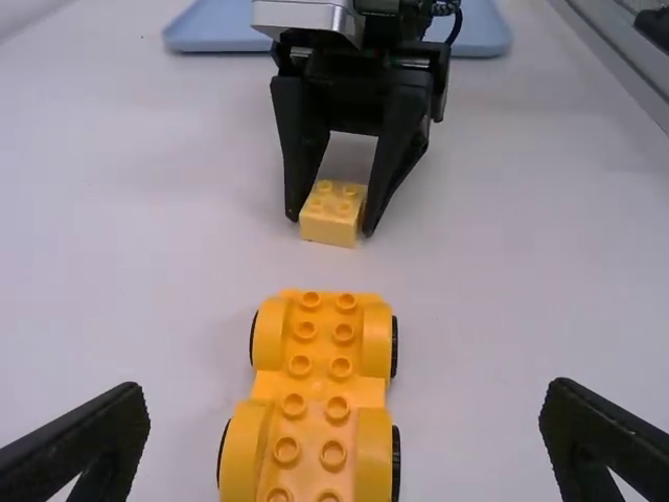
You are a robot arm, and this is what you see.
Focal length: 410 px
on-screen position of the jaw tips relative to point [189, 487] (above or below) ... above
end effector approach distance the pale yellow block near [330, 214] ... 0.15 meters
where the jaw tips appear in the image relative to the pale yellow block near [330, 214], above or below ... below
